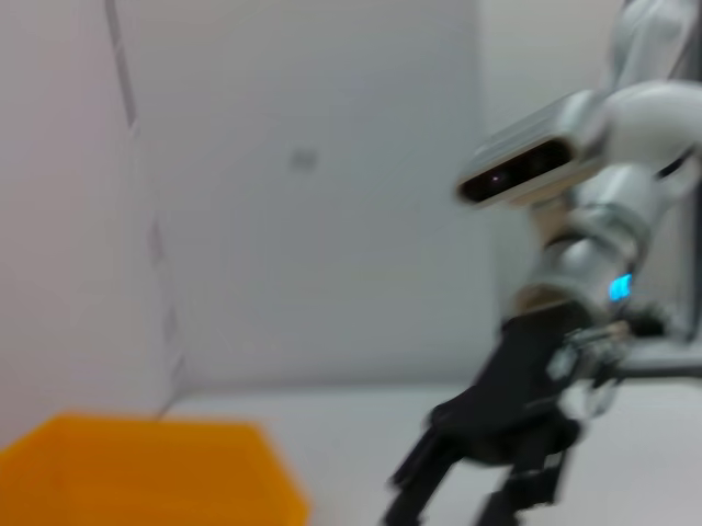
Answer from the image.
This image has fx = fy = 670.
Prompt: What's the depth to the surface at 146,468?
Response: ~0.496 metres

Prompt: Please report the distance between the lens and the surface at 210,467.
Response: ~0.475 metres

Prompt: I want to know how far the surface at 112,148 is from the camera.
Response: ~0.752 metres

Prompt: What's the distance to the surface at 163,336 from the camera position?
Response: ~0.833 metres

